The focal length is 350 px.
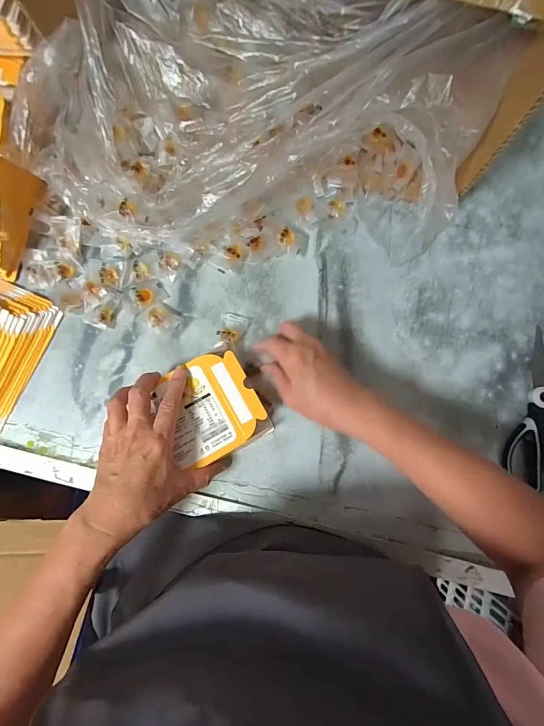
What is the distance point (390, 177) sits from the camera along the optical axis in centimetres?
42.6

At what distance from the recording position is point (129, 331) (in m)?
0.428

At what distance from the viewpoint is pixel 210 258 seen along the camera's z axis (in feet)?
1.421

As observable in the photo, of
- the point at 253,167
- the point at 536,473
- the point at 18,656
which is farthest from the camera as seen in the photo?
the point at 536,473

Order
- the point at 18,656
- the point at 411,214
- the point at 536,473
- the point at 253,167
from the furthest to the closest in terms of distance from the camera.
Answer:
the point at 411,214
the point at 536,473
the point at 253,167
the point at 18,656

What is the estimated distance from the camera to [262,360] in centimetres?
40.6

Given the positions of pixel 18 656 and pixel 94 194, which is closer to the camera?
pixel 18 656

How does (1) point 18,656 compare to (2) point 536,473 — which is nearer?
(1) point 18,656

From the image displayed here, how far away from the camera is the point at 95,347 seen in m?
0.424

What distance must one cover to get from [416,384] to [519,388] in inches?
4.85

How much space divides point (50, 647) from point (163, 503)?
12.6 centimetres

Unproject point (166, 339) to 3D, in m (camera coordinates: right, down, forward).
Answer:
(-0.130, -0.028, 0.428)

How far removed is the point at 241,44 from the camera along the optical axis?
37.2 cm

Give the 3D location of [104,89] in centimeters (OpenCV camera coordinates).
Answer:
(-17.1, -27.8, 35.5)

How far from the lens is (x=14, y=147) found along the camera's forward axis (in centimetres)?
37.5

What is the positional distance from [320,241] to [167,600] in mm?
402

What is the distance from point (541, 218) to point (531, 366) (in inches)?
7.82

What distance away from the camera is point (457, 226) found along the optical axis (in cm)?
44.7

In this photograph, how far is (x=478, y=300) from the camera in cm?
43.1

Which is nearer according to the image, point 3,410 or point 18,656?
point 18,656

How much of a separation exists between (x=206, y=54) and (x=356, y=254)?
285mm

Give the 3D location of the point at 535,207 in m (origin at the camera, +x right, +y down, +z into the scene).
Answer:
(0.342, -0.203, 0.454)

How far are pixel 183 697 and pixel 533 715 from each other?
18.2cm
